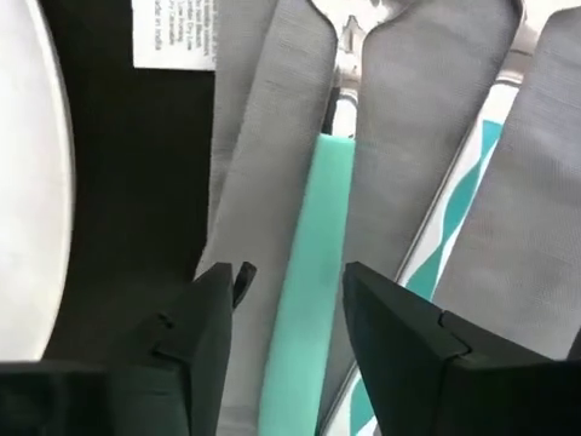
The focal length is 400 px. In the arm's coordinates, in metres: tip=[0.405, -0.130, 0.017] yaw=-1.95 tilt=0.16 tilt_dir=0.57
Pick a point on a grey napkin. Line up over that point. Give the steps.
Grey napkin: pixel (561, 201)
Spot straight below the gripper: (300, 271)
Error right in the picture ~ 0.077 m
Error up in the picture ~ 0.021 m
Picture right, in the arm's axes = (cos(yaw), sin(yaw)) = (cos(-1.95), sin(-1.95)) = (-0.370, -0.929)
Picture up, in the arm's axes = (-sin(yaw), cos(yaw)) = (0.929, -0.370)
Move = error right * picture right + error up * picture up = 0.077 * (-0.370, -0.929) + 0.021 * (0.929, -0.370) = (-0.009, -0.079) m
Goal = tip + move = (0.405, -0.130) + (-0.009, -0.079) = (0.396, -0.209) m
Length of the move = sqrt((-0.009)**2 + (-0.079)**2) = 0.080 m
Lined up to begin with (within 0.02 m)? 0.080 >= 0.02, so no
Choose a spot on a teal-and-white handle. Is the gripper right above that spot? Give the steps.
Teal-and-white handle: pixel (477, 150)
Spot straight below the gripper: (300, 271)
Error right in the picture ~ 0.048 m
Error up in the picture ~ 0.035 m
Picture right, in the arm's axes = (cos(yaw), sin(yaw)) = (cos(-1.95), sin(-1.95)) = (-0.370, -0.929)
Picture up, in the arm's axes = (-sin(yaw), cos(yaw)) = (0.929, -0.370)
Move = error right * picture right + error up * picture up = 0.048 * (-0.370, -0.929) + 0.035 * (0.929, -0.370) = (0.015, -0.058) m
Goal = tip + move = (0.405, -0.130) + (0.015, -0.058) = (0.420, -0.188) m
Length of the move = sqrt(0.015**2 + (-0.058)**2) = 0.060 m
Lined up (within 0.02 m)? 0.060 >= 0.02, so no
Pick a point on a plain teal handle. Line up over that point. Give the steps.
Plain teal handle: pixel (294, 373)
Spot straight below the gripper: (300, 271)
Error right in the picture ~ 0.000 m
Error up in the picture ~ -0.035 m
Picture right, in the arm's axes = (cos(yaw), sin(yaw)) = (cos(-1.95), sin(-1.95)) = (-0.370, -0.929)
Picture up, in the arm's axes = (-sin(yaw), cos(yaw)) = (0.929, -0.370)
Move = error right * picture right + error up * picture up = 0.000 * (-0.370, -0.929) + (-0.035) * (0.929, -0.370) = (-0.033, 0.013) m
Goal = tip + move = (0.405, -0.130) + (-0.033, 0.013) = (0.372, -0.117) m
Length of the move = sqrt((-0.033)**2 + 0.013**2) = 0.035 m
Lined up to begin with (within 0.02 m)? 0.035 >= 0.02, so no
